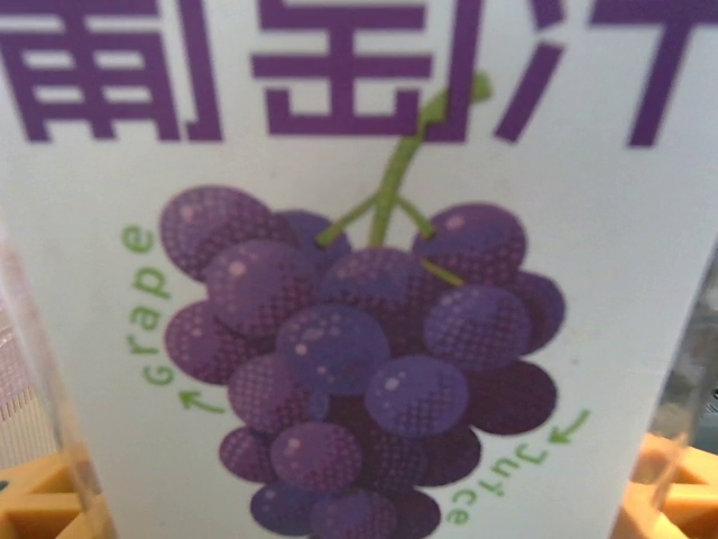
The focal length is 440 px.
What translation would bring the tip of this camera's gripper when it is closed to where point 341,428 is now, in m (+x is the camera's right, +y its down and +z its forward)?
(-0.002, -0.017, -0.047)

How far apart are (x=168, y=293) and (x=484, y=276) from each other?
2.9cm

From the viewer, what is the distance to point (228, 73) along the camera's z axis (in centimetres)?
3.4

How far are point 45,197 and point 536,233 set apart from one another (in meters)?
0.043

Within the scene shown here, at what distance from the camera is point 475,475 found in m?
0.047

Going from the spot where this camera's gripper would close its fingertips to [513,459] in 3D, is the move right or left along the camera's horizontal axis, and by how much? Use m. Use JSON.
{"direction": "right", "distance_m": 0.016}

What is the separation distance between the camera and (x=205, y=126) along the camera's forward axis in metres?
0.035

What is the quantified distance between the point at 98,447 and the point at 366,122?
0.149ft

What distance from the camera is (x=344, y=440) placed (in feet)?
0.155

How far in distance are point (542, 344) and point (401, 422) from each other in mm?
17

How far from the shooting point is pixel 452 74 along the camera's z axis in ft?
0.109

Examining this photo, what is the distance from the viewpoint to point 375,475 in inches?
1.93

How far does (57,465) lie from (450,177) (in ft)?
0.238

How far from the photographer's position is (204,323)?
1.67 inches

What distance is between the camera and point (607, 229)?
3.7 centimetres

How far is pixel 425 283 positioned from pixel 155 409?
0.102 ft

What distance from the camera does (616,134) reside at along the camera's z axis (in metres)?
0.034

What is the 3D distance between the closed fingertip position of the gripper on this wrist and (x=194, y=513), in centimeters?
4.7

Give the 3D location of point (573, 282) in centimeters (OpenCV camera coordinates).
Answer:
(2.0, 0.1, 3.9)

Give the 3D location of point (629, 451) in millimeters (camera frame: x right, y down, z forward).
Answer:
(30, 20, 47)

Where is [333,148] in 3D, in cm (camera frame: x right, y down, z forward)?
(-0.2, -1.0, 3.6)
